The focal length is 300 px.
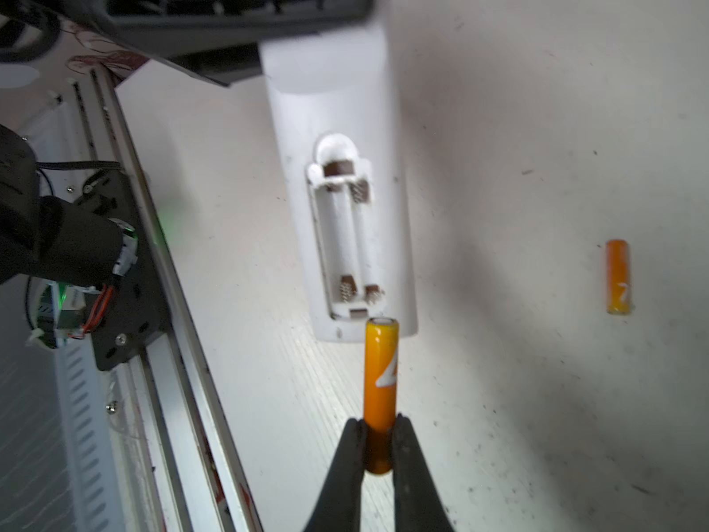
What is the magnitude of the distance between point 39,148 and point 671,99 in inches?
26.65

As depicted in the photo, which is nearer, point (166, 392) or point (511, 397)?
point (511, 397)

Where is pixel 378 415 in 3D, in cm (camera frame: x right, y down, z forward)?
(0.7, 4.1, 8.8)

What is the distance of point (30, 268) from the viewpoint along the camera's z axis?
0.805ft

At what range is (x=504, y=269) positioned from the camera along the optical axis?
198 millimetres

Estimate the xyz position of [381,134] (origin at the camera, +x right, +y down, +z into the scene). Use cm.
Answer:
(1.0, -4.4, 10.5)

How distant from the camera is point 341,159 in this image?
4.38 inches

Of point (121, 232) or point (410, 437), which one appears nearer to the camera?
point (410, 437)

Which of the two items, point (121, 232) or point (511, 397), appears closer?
point (511, 397)

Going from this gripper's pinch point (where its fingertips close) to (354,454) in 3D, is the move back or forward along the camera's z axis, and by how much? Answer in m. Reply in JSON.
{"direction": "back", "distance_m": 0.018}

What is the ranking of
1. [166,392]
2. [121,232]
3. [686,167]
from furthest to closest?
[121,232] > [166,392] > [686,167]

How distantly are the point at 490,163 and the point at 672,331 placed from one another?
0.489 ft

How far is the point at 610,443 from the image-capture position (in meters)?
0.155

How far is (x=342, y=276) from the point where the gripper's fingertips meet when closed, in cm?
5.6

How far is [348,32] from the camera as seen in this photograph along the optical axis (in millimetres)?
98

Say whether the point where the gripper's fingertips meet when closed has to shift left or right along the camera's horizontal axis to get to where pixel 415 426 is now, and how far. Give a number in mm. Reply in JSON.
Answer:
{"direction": "right", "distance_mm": 33}

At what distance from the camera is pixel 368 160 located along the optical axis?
10.8 cm

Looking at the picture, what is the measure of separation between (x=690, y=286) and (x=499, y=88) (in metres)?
0.186

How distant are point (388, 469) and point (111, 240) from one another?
0.311m

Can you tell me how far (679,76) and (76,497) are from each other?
0.541 metres

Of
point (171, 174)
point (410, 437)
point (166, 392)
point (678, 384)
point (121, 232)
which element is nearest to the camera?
point (410, 437)

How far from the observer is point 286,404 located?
22.3 cm

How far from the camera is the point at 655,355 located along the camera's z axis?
0.158 metres

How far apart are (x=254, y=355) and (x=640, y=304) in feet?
0.869

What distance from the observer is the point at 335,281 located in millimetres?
126

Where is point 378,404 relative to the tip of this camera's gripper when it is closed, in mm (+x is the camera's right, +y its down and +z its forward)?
(1, -11, -7)

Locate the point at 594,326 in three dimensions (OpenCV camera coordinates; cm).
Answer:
(14.7, 3.5, 17.2)
